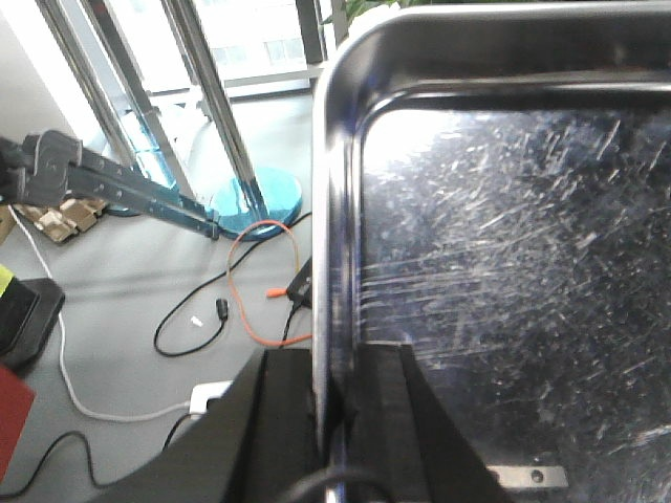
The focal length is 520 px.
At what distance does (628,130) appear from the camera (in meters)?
0.175

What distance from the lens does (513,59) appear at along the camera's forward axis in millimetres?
168

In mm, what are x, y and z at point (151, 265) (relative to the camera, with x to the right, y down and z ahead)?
(-507, 110, 1523)

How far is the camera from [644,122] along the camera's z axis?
0.178m

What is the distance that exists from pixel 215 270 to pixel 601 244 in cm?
136.8

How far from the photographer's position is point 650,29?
167 mm

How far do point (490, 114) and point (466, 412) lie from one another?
96 millimetres

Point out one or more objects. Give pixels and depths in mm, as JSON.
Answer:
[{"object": "silver tray", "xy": [502, 210], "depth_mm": 164}]

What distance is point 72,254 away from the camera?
5.284 feet

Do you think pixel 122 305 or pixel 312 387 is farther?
pixel 122 305

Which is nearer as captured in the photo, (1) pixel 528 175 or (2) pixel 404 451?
(2) pixel 404 451

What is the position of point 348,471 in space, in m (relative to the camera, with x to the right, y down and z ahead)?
(0.004, 0.040, 0.086)

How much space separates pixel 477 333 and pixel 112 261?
155.9cm

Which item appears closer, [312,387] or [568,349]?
[312,387]

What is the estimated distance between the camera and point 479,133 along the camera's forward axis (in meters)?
0.168

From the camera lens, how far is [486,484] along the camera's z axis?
7.4 cm

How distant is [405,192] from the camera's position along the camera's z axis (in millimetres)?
164

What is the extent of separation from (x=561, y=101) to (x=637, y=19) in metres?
0.036
